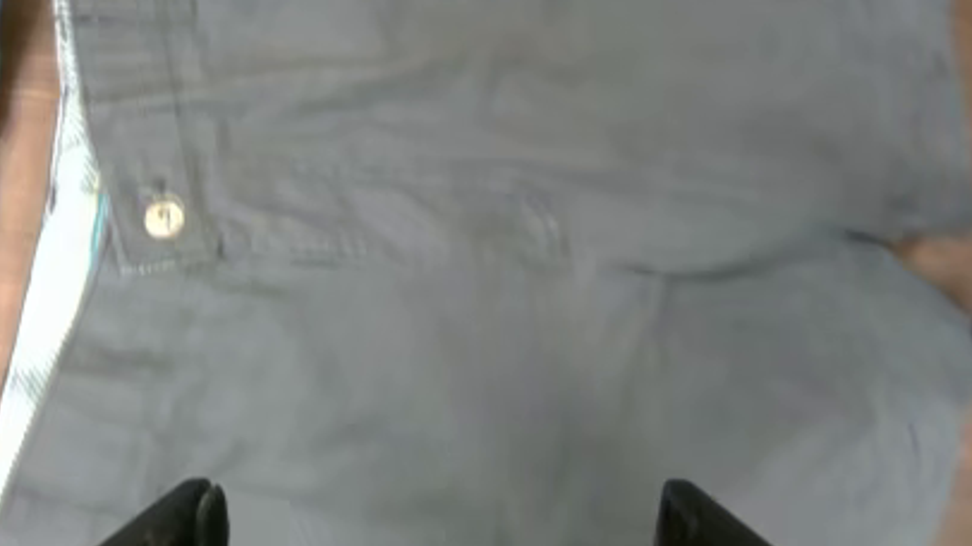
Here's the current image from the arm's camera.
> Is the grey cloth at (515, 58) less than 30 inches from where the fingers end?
Yes
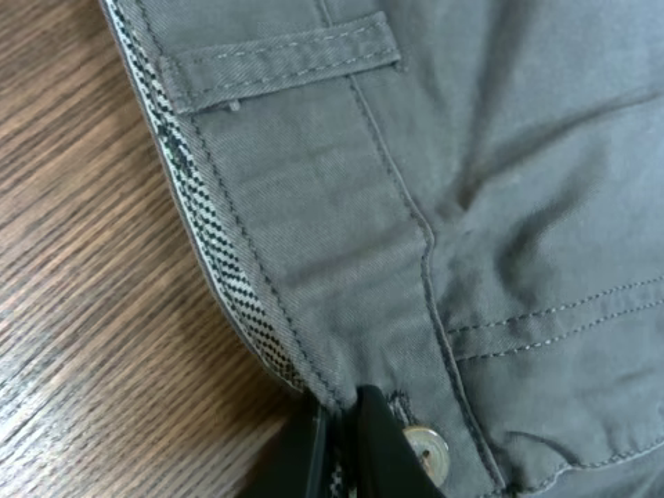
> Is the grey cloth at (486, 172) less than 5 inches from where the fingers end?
Yes
